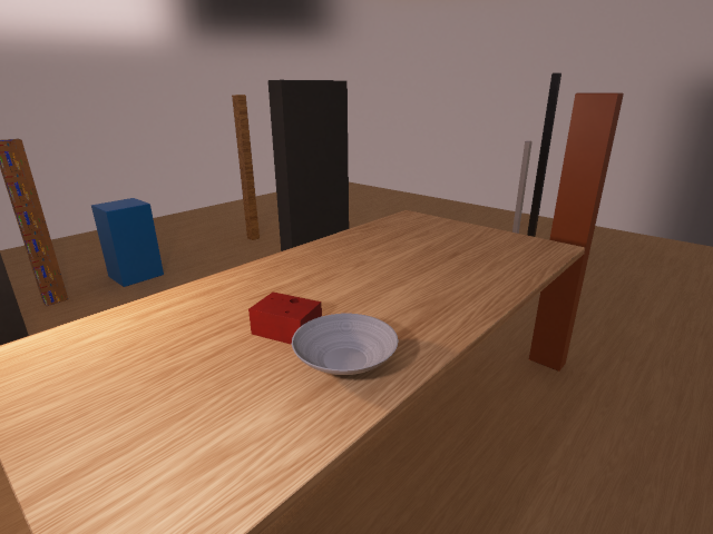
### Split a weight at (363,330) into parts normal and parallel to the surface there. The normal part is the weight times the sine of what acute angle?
52°

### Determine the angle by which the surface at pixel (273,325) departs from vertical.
0°

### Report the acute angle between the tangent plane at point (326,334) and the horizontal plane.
36°

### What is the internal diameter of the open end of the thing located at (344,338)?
9.4 inches

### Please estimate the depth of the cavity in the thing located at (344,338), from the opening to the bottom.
2.3 inches

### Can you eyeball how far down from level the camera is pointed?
23°

